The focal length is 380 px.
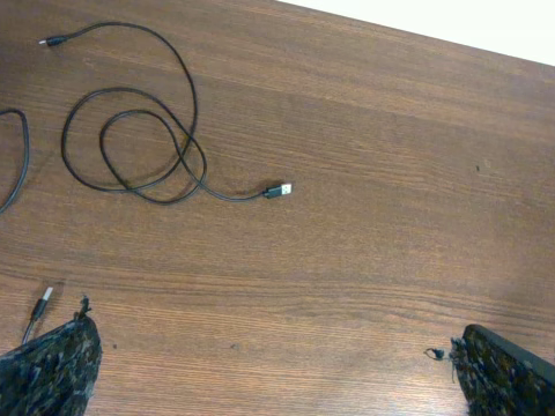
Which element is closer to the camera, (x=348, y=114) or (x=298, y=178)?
(x=298, y=178)

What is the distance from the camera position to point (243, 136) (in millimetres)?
454

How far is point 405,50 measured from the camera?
543 millimetres

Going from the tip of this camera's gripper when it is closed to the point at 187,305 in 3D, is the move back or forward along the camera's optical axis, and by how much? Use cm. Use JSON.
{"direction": "forward", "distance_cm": 29.2}

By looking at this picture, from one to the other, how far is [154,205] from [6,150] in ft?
0.535

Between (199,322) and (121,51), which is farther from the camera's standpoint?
(121,51)

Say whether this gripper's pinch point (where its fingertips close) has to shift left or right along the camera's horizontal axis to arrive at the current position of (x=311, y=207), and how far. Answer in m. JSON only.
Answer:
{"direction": "right", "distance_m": 0.039}

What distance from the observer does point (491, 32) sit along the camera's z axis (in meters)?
0.544

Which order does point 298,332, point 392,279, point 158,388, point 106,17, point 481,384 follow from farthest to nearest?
1. point 106,17
2. point 392,279
3. point 298,332
4. point 158,388
5. point 481,384

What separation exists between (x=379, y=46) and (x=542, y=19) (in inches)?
8.96

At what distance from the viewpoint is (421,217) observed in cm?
46.6

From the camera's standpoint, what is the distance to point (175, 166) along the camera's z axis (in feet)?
1.397

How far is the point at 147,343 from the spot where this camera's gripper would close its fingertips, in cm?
32.0

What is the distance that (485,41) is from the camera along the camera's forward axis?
559 mm

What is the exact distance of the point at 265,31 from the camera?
506mm

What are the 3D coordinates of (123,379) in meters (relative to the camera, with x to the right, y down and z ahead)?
(-0.147, 0.163, 0.358)

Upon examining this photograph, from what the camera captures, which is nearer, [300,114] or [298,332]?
[298,332]

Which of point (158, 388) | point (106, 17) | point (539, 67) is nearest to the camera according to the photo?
point (158, 388)

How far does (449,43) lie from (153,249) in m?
0.518

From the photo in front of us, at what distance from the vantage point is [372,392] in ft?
1.296

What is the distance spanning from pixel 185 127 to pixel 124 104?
0.245 ft

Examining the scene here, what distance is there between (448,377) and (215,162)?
0.359 metres

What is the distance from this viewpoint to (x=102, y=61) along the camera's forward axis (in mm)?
449

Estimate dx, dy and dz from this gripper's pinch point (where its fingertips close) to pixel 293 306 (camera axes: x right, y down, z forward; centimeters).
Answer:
(1.6, 7.3, 31.1)

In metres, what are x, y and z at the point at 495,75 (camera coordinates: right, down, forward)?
(0.333, -0.203, 0.562)

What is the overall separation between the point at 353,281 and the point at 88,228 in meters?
0.291

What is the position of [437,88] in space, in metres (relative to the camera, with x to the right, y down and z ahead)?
(0.231, -0.172, 0.533)
